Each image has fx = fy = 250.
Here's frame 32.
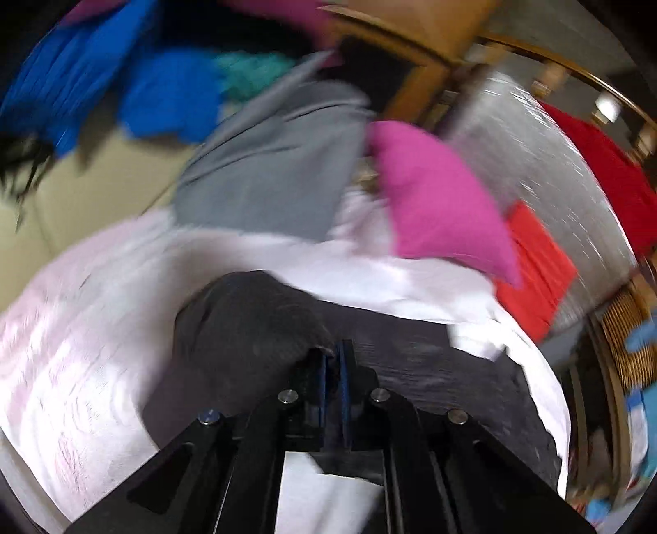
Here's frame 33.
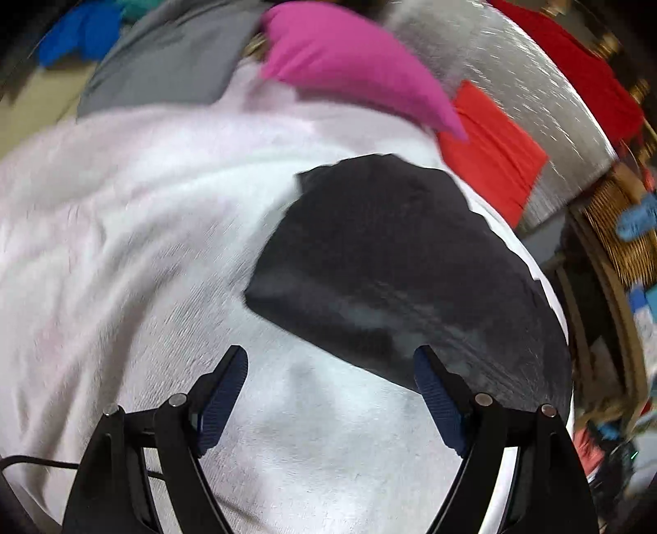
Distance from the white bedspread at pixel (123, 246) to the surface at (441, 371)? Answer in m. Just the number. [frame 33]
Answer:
0.213
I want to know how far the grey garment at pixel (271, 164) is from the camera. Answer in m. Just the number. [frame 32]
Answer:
0.331
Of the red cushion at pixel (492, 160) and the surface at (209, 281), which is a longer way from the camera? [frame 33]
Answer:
red cushion at pixel (492, 160)
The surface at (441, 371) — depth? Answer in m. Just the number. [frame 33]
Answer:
0.088
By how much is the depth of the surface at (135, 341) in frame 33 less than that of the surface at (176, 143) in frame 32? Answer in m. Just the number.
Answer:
0.127
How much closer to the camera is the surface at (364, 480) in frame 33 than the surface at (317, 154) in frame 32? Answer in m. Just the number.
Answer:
0.233
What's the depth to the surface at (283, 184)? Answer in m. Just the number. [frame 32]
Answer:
0.341
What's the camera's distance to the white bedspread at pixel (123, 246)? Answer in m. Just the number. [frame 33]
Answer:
0.140
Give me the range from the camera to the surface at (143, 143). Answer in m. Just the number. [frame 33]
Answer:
0.197
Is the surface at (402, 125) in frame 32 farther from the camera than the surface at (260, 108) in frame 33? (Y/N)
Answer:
Y
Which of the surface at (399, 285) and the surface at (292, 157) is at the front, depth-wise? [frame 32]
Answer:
surface at (292, 157)
